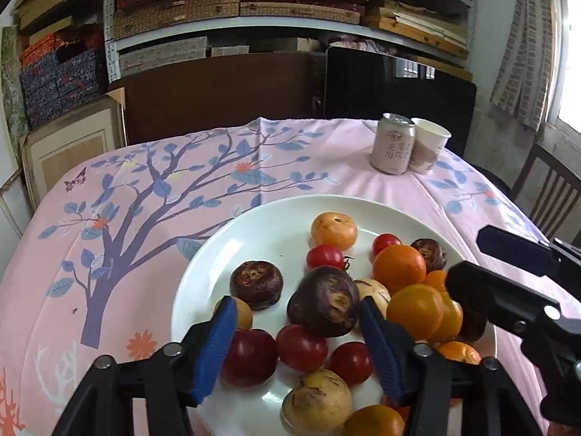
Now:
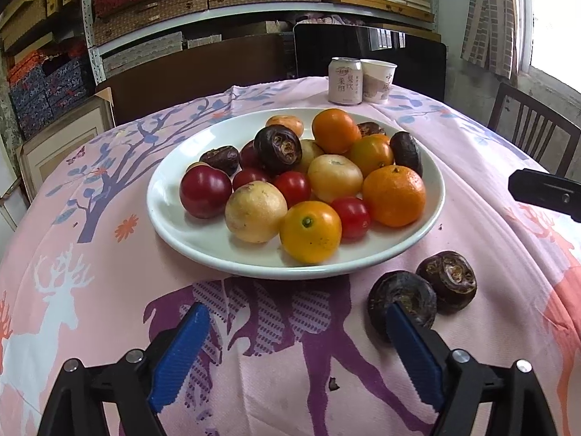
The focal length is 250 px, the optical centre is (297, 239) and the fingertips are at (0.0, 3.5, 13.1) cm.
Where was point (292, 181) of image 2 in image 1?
[356, 360]
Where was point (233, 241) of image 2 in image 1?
[283, 425]
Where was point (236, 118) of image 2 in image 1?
[271, 197]
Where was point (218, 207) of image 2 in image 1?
[263, 379]
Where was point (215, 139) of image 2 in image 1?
[248, 244]
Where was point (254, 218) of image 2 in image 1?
[323, 430]
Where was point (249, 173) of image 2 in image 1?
[300, 338]
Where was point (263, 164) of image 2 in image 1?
[318, 324]
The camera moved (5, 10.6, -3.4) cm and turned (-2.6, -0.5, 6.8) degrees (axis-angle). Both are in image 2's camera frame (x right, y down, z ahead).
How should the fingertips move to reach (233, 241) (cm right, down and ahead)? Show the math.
Match in image 1: (283, 425)
Lens distortion: too large to triangulate
Estimated depth ≈ 17.0 cm
Right of the camera = (x - centre x) · depth / focal length = (233 - 297) · 17.0 / 250 = -4.4 cm
Down from the camera = (y - centre y) · depth / focal length = (241 - 239) · 17.0 / 250 = 0.1 cm
Offset = (right, down, depth) - fingertips = (-4.4, 0.1, 17.0) - (0.0, 3.5, 13.1) = (-4.4, -3.4, 3.9) cm
Between the fingers? no
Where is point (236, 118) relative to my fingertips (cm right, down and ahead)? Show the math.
Match in image 1: (271, 197)
Lens distortion: too large to triangulate
Estimated depth ≈ 27.5 cm
Right of the camera ≈ -7.5 cm
Down from the camera ≈ -14.9 cm
Offset = (right, down, depth) - fingertips = (-7.5, -14.9, 27.5) - (0.0, 3.5, 13.1) = (-7.5, -18.4, 14.4) cm
Between the fingers? no
